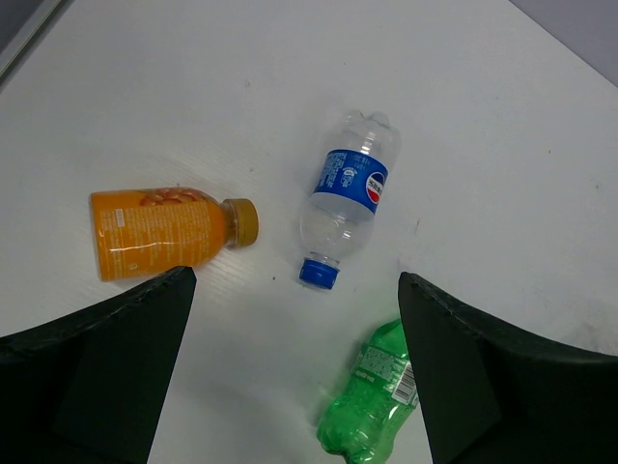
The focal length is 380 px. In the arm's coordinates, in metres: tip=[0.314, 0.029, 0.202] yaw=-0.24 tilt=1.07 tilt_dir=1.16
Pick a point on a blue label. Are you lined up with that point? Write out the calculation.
Blue label: at (354, 176)
Spot straight below the gripper: (235, 289)
Error right in the image ≈ 0.084 m
Error up in the image ≈ 0.090 m
Image right, in the arm's axes = (cos(yaw), sin(yaw)) = (cos(-0.24), sin(-0.24)) = (0.971, -0.238)
Image up, in the arm's axes = (-sin(yaw), cos(yaw)) = (0.238, 0.971)
Move = error right · image right + error up · image up = 0.084 · (0.971, -0.238) + 0.090 · (0.238, 0.971) = (0.103, 0.067) m
Target = tip + move = (0.314, 0.029) + (0.103, 0.067) = (0.417, 0.096) m
Distance to move = √(0.103² + 0.067²) = 0.123 m
Lined up (within 0.02 m)? 0.123 ≥ 0.02, so no
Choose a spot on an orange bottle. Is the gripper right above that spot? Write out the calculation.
Orange bottle: at (153, 231)
Spot straight below the gripper: (235, 289)
Error right in the image ≈ -0.064 m
Error up in the image ≈ 0.034 m
Image right, in the arm's axes = (cos(yaw), sin(yaw)) = (cos(-0.24), sin(-0.24)) = (0.971, -0.238)
Image up, in the arm's axes = (-sin(yaw), cos(yaw)) = (0.238, 0.971)
Move = error right · image right + error up · image up = -0.064 · (0.971, -0.238) + 0.034 · (0.238, 0.971) = (-0.054, 0.048) m
Target = tip + move = (0.314, 0.029) + (-0.054, 0.048) = (0.260, 0.077) m
Distance to move = √((-0.054)² + 0.048²) = 0.072 m
Lined up (within 0.02 m)? 0.072 ≥ 0.02, so no
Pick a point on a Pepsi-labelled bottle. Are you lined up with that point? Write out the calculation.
Pepsi-labelled bottle: at (342, 205)
Spot straight below the gripper: (235, 289)
Error right in the image ≈ 0.076 m
Error up in the image ≈ 0.067 m
Image right, in the arm's axes = (cos(yaw), sin(yaw)) = (cos(-0.24), sin(-0.24)) = (0.971, -0.238)
Image up, in the arm's axes = (-sin(yaw), cos(yaw)) = (0.238, 0.971)
Move = error right · image right + error up · image up = 0.076 · (0.971, -0.238) + 0.067 · (0.238, 0.971) = (0.090, 0.047) m
Target = tip + move = (0.314, 0.029) + (0.090, 0.047) = (0.404, 0.076) m
Distance to move = √(0.090² + 0.047²) = 0.102 m
Lined up (within 0.02 m)? 0.102 ≥ 0.02, so no
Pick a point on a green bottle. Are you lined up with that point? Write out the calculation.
Green bottle: at (359, 425)
Spot straight below the gripper: (235, 289)
Error right in the image ≈ 0.096 m
Error up in the image ≈ -0.106 m
Image right, in the arm's axes = (cos(yaw), sin(yaw)) = (cos(-0.24), sin(-0.24)) = (0.971, -0.238)
Image up, in the arm's axes = (-sin(yaw), cos(yaw)) = (0.238, 0.971)
Move = error right · image right + error up · image up = 0.096 · (0.971, -0.238) + (-0.106) · (0.238, 0.971) = (0.068, -0.126) m
Target = tip + move = (0.314, 0.029) + (0.068, -0.126) = (0.382, -0.097) m
Distance to move = √(0.068² + (-0.126)²) = 0.143 m
Lined up (within 0.02 m)? 0.143 ≥ 0.02, so no
